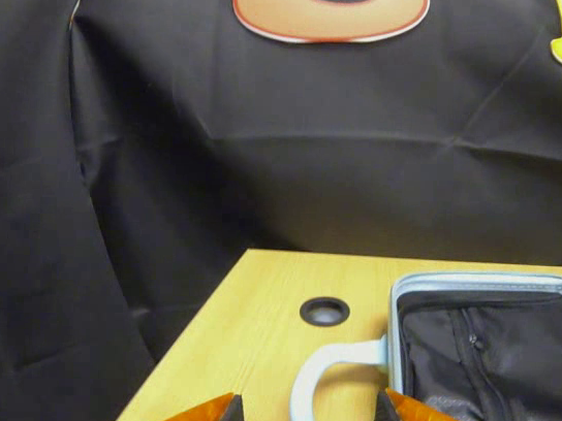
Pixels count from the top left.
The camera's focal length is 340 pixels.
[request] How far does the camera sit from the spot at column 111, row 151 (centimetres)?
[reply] ~45.4 centimetres.
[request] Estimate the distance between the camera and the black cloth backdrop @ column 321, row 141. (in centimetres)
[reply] ~41.3 centimetres.
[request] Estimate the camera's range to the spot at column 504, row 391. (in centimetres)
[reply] ~14.4 centimetres.
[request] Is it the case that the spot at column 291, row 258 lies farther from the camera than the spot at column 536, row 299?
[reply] Yep.
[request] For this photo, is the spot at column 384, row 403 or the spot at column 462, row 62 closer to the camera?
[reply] The spot at column 384, row 403.
